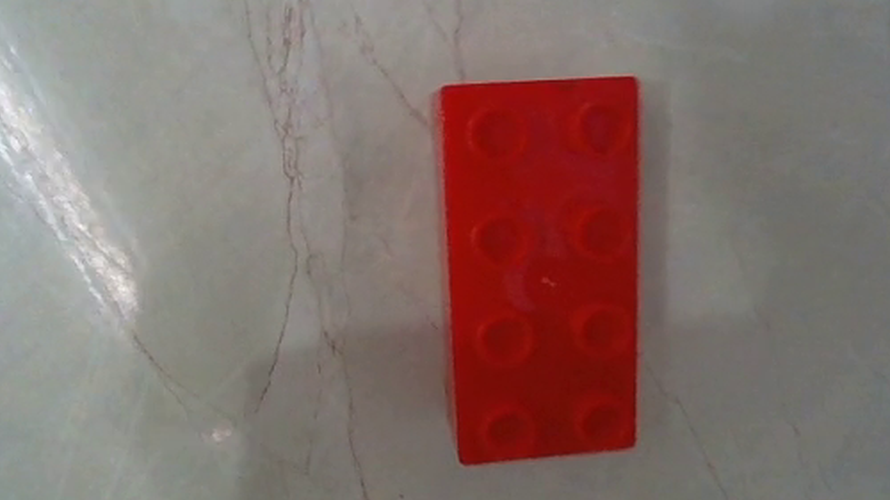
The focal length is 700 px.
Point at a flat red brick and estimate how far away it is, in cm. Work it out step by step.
Pixel: (542, 266)
Opposite edges: (536, 80), (555, 457)
Span in the image = √((555 - 536)² + (457 - 80)²) = 377 px
Actual span ≈ 6.2 cm
Depth = focal length × actual span / span in the image = 700 × 6.2 / 377 = 11.5 cm
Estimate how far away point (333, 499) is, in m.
0.139
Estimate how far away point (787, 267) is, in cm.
13.8
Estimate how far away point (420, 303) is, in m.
0.132
